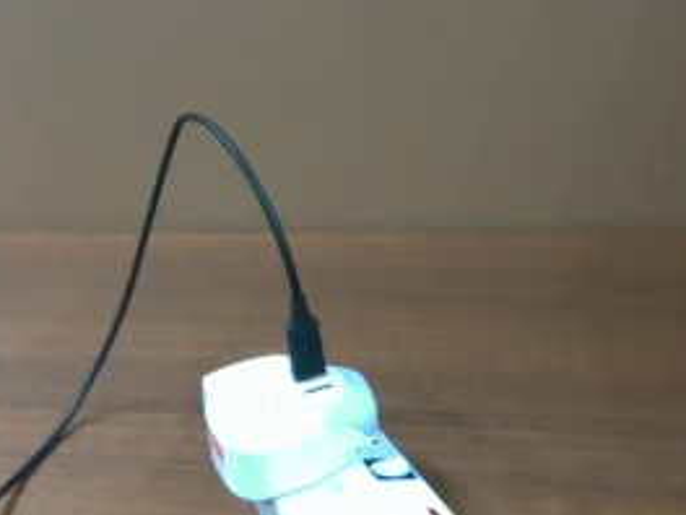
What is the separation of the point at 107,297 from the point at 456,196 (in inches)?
10.40

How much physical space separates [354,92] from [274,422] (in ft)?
1.08

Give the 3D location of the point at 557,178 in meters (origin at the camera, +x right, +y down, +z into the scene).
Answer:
(0.159, -0.059, 0.626)

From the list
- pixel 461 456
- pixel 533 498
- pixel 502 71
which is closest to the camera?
pixel 533 498

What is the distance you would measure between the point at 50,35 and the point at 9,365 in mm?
252

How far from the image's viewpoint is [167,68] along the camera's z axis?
2.005 ft

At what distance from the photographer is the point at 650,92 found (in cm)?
59.1

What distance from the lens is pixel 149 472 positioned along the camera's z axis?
1.315 feet

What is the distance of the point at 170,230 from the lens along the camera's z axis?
0.67 metres

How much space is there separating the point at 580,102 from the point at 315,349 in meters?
0.34

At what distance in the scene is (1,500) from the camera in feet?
1.26

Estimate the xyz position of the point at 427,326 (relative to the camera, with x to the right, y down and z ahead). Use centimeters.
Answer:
(5.1, 4.2, 51.5)

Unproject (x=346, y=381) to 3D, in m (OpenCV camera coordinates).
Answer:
(0.002, 0.052, 0.358)

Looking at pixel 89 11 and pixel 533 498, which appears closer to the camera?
pixel 533 498

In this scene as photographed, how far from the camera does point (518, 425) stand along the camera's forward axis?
42.2 centimetres

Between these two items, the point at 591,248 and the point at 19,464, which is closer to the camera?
the point at 19,464

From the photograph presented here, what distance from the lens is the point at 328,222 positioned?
65.7 cm

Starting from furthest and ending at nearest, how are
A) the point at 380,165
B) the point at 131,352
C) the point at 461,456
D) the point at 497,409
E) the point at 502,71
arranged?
the point at 380,165, the point at 502,71, the point at 131,352, the point at 497,409, the point at 461,456

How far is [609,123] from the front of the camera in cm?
60.4

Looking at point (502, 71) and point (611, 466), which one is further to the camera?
point (502, 71)

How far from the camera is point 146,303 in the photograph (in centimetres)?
55.7

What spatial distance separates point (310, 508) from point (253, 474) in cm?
2.7

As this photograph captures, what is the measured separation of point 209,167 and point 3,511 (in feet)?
1.07
